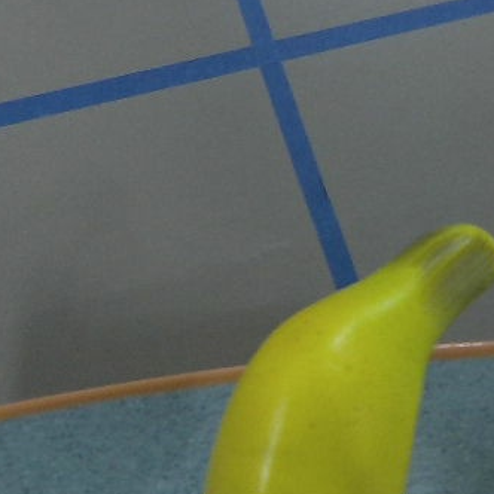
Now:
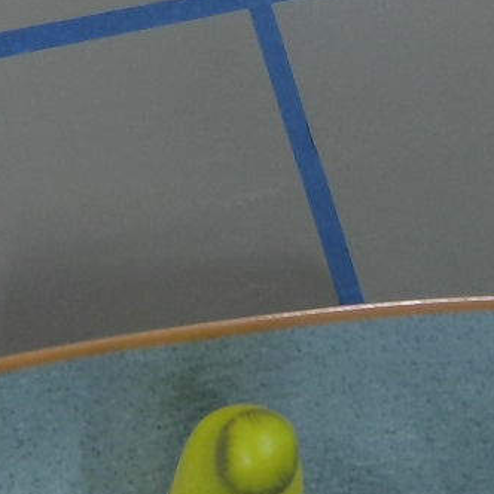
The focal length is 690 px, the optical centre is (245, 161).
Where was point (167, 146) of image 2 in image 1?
[181, 200]
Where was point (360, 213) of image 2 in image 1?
[377, 263]
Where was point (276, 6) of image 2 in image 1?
[286, 64]
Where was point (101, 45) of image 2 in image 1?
[118, 106]
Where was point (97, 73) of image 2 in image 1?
[114, 133]
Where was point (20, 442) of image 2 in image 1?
[24, 491]
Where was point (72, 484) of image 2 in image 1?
out of view
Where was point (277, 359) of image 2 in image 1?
hidden
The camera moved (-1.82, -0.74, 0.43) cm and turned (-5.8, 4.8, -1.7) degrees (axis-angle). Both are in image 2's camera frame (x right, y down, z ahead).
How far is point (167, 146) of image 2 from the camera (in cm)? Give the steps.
Match in image 1: (181, 200)
Lens distortion: small
With the camera's turn undone = (181, 200) rotated by (5.8, -4.8, 1.7) degrees = (122, 127)
Parallax in x = 122 - 167 = -45 px
Pixels from centre = 122 - 245 = -123 px
Depth = (focal length · move right - pixels from centre · move ahead) / parallax = (690 · (-1.82) - (-123) · 0.43) / (-45) = (-1255.8 - (-52.89)) / (-45) = -1202.91 / (-45) = 26.7 cm
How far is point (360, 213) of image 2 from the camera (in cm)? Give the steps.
Match in image 1: (377, 263)
Lens distortion: small
With the camera's turn undone = (377, 263) rotated by (5.8, -4.8, 1.7) degrees = (315, 195)
Parallax in x = 315 - 360 = -45 px
Pixels from centre = 315 - 245 = 70 px
Depth = (focal length · move right - pixels from centre · move ahead) / parallax = (690 · (-1.82) - 70 · 0.43) / (-45) = (-1255.8 - 30.1) / (-45) = -1285.9 / (-45) = 28.6 cm
